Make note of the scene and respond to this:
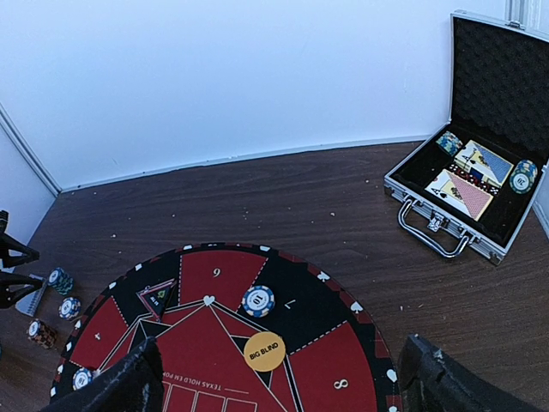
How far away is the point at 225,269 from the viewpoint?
15.53 inches

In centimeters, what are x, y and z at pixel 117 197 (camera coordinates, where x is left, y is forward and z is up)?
(36.7, 59.6, 1.3)

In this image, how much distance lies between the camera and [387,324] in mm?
293

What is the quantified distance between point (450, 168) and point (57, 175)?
0.980 metres

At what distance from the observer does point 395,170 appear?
411 millimetres

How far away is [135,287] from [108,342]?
0.099m

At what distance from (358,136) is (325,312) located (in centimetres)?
34.9

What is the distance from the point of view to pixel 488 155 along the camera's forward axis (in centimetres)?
38.9

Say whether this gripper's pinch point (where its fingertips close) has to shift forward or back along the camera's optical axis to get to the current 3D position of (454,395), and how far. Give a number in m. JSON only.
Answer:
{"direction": "back", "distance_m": 0.035}

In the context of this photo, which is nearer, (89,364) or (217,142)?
(89,364)

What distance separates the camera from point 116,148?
2.023ft

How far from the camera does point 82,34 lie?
1.361ft

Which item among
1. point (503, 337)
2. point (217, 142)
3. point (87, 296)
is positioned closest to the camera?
point (503, 337)

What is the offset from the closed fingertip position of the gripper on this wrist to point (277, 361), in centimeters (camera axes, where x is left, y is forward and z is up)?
(0.3, 19.6, -11.9)

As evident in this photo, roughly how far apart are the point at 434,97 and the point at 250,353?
19.91 inches

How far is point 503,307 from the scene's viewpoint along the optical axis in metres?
0.259

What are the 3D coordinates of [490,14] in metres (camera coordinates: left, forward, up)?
(-0.352, 0.322, 0.314)

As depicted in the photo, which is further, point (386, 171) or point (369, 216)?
point (386, 171)

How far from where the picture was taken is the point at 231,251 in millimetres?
415

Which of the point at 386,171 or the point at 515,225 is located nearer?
the point at 515,225

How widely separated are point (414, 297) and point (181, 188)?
45.5cm

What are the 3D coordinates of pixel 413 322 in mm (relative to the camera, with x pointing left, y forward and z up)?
(-153, 286, -134)

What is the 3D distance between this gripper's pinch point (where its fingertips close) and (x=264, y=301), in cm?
25.4

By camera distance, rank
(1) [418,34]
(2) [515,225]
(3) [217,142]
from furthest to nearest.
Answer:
(3) [217,142]
(1) [418,34]
(2) [515,225]

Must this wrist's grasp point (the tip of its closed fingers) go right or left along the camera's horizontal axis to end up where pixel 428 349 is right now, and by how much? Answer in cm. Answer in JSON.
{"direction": "right", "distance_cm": 4.6}

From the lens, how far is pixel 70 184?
72.1cm

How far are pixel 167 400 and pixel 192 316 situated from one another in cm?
11.8
